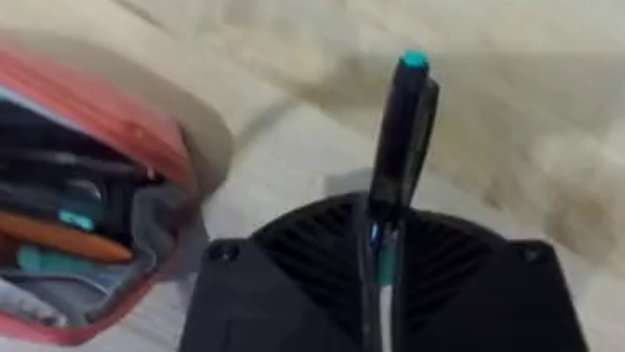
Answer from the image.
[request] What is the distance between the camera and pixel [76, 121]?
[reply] 194 millimeters
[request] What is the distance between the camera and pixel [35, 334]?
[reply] 206 millimeters
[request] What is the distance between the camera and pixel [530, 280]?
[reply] 147 millimeters
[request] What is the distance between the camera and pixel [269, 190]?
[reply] 282 millimeters
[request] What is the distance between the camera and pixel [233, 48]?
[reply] 274 millimeters
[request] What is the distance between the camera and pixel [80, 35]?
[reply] 279 millimeters
